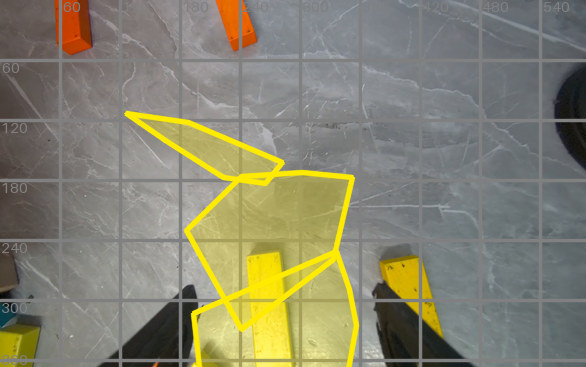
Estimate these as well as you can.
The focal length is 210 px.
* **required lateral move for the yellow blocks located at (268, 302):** left
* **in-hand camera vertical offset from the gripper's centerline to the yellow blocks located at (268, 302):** down by 7cm
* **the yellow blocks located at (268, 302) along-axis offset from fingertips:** 5cm
